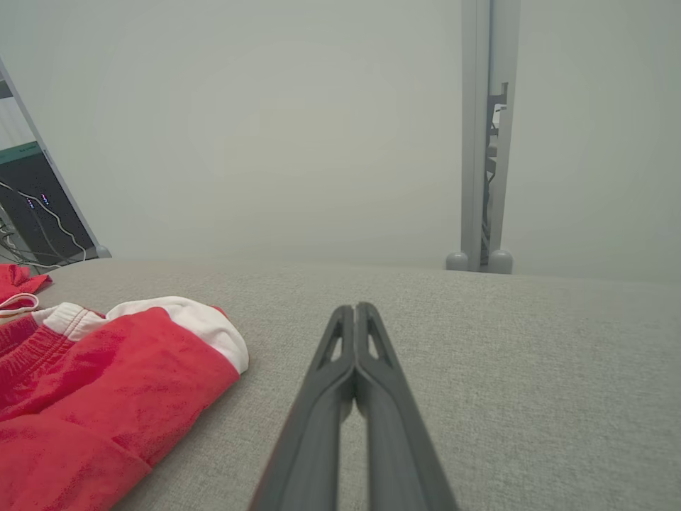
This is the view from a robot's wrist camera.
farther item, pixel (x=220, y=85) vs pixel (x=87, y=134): pixel (x=87, y=134)
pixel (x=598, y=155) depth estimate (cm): 49.8
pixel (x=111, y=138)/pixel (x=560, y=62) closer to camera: pixel (x=560, y=62)
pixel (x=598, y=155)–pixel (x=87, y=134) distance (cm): 101.2
